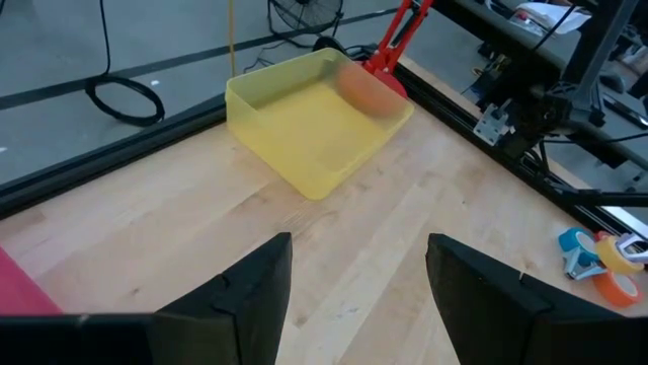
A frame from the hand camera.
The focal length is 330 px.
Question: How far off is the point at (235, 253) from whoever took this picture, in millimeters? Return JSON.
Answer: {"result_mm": 338}

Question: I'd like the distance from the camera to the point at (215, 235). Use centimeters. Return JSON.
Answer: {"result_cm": 34.2}

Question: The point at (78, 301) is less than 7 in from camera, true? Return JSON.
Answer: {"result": false}

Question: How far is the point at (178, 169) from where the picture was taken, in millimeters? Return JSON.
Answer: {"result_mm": 376}

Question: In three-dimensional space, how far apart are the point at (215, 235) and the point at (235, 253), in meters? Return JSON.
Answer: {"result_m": 0.029}

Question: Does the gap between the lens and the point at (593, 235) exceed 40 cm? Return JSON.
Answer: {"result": true}

